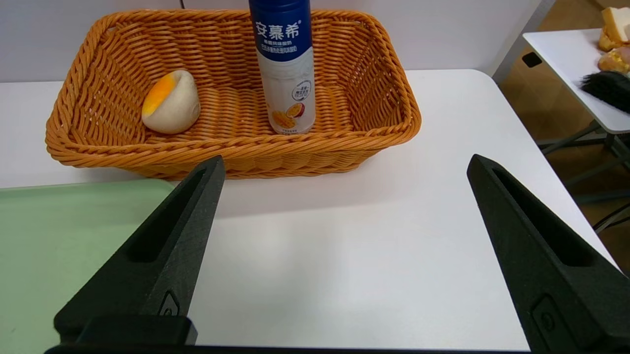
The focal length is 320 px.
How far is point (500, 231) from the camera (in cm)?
10.2
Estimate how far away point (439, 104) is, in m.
0.435
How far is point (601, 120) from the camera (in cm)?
79.5
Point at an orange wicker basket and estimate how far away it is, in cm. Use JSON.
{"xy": [374, 132], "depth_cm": 26.7}
